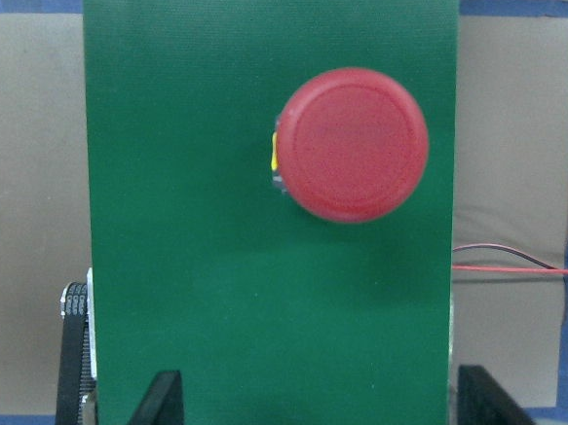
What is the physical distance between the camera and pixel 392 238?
185 millimetres

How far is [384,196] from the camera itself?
0.436ft

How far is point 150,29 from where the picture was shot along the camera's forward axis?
177 mm

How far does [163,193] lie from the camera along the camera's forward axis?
0.598 ft

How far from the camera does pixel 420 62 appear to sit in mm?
179

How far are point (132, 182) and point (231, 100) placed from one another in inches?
2.03

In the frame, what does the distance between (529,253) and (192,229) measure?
197mm

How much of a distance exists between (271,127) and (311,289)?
2.68 inches

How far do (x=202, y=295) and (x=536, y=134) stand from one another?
0.206m

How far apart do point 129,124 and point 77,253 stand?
4.43 inches

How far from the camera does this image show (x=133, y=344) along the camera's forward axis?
0.188 meters

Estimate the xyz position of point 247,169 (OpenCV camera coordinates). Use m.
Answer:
(-0.015, -0.017, 0.183)

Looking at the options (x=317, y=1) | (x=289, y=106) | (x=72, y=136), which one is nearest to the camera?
(x=289, y=106)

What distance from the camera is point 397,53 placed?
0.588 feet

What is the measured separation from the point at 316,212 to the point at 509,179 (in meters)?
0.174

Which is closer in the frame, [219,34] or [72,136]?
[219,34]

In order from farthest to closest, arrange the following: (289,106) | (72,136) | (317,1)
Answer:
1. (72,136)
2. (317,1)
3. (289,106)

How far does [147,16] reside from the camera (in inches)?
6.95

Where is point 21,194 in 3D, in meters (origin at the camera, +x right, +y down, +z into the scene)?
(-0.148, -0.010, 0.255)

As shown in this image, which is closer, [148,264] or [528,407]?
[148,264]

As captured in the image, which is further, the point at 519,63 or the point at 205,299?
the point at 519,63

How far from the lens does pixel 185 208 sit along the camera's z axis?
18.3cm

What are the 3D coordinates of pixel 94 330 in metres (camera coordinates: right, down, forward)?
(-0.080, 0.050, 0.190)
